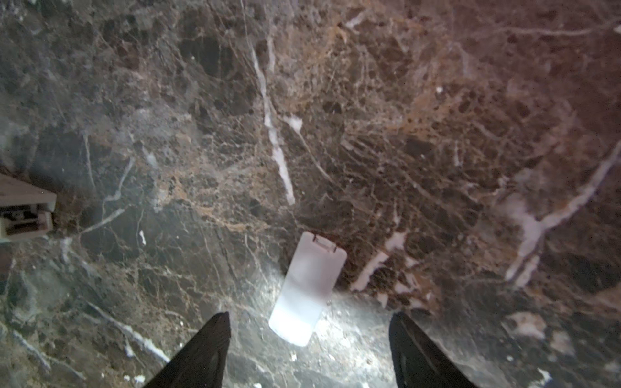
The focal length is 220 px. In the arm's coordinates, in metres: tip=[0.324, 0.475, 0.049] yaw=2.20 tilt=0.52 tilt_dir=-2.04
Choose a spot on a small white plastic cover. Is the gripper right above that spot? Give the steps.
Small white plastic cover: pixel (318, 262)
Where the gripper would land: (316, 301)
Gap right in the image ≈ 0.002 m
Gap up in the image ≈ 0.021 m
Image right, in the arm's axes = (cos(yaw), sin(yaw)) = (cos(2.20), sin(2.20)) = (-0.589, 0.808)
Image up, in the arm's axes = (-sin(yaw), cos(yaw)) = (-0.808, -0.589)
Move = gap right × image right + gap up × image up = 0.002 × (-0.589, 0.808) + 0.021 × (-0.808, -0.589) = (-0.018, -0.011) m
New position = tip + move = (0.324, 0.475) + (-0.018, -0.011) = (0.306, 0.464) m
Distance to move = √((-0.018)² + (-0.011)²) = 0.021 m
Lined up (within 0.02 m)? 0.021 ≥ 0.02, so no
